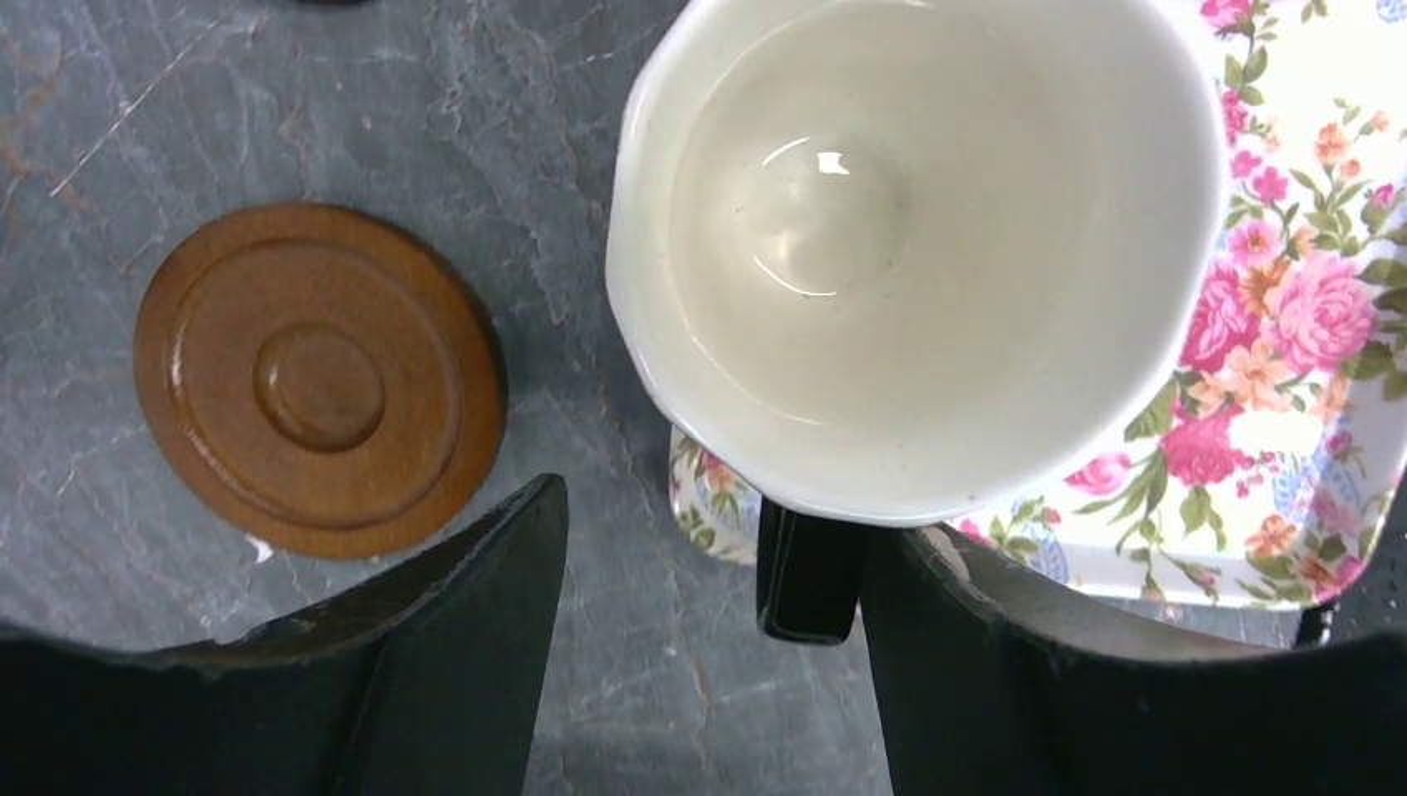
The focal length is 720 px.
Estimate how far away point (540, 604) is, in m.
0.125
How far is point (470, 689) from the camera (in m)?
0.089
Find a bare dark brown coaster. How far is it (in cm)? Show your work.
Location: (319, 388)
Edge pixels: (182, 243), (452, 513)
Size in pixels = √((452 - 182)² + (513 - 243)²) = 382 px
Real size ≈ 10.8 cm
Distance from the camera = focal length × real size / size in pixels = 720 × 10.8 / 382 = 20.4 cm
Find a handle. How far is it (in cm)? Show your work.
Location: (808, 546)
Edge pixels: (759, 567), (859, 584)
Size in pixels = √((859 - 759)² + (584 - 567)²) = 101 px
Real size ≈ 1.9 cm
Distance from the camera = focal length × real size / size in pixels = 720 × 1.9 / 101 = 13.5 cm
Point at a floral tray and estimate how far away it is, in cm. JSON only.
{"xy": [1223, 509], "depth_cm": 22.5}
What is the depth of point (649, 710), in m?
0.252
